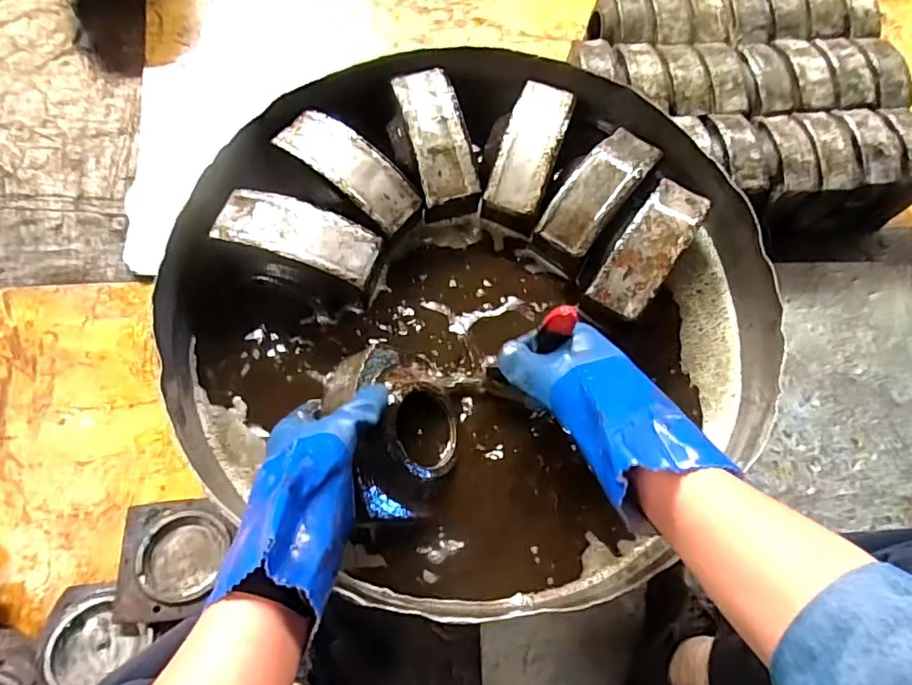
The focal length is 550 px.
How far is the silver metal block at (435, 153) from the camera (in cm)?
60.7
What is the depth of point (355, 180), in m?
0.56
